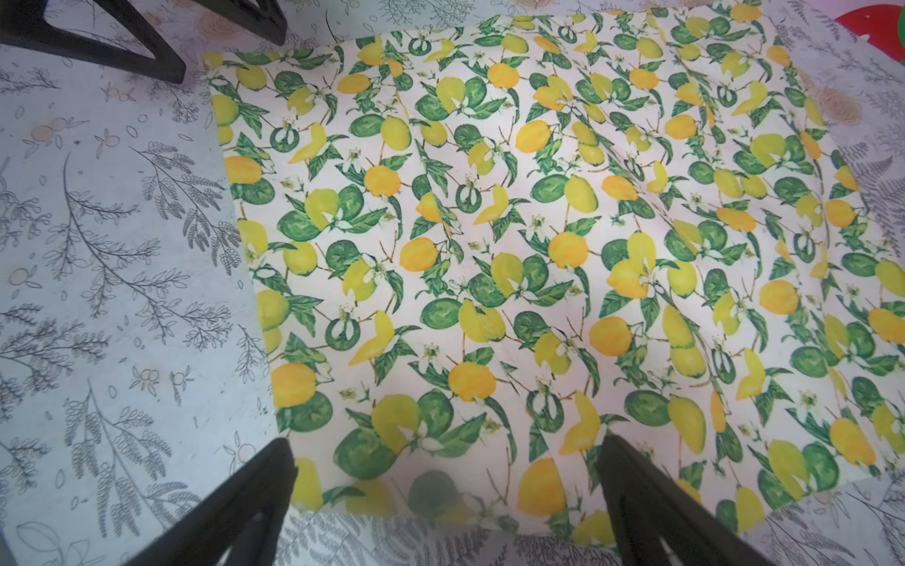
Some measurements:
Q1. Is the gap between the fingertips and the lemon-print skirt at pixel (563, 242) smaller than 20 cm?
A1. yes

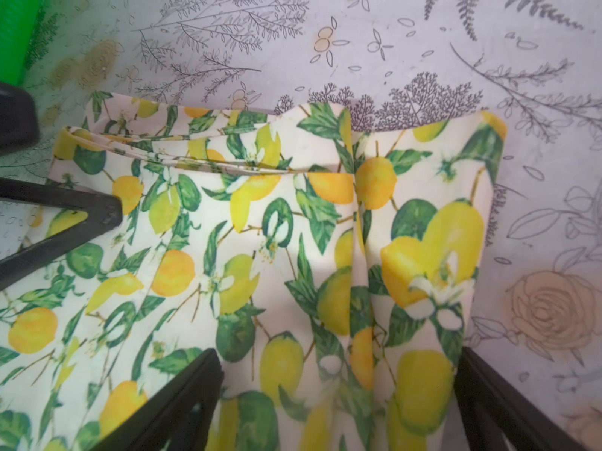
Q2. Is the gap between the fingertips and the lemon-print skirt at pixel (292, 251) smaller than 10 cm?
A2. yes

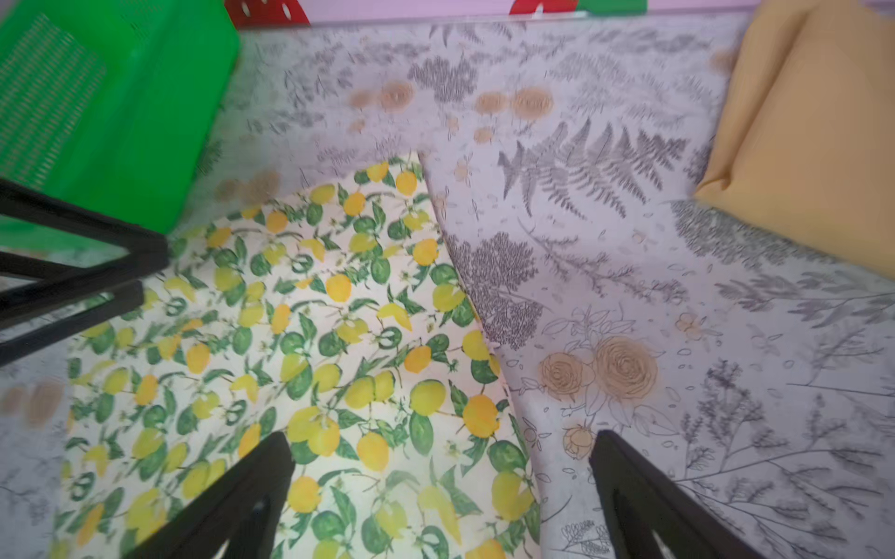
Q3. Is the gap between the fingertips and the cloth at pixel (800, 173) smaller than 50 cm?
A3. yes

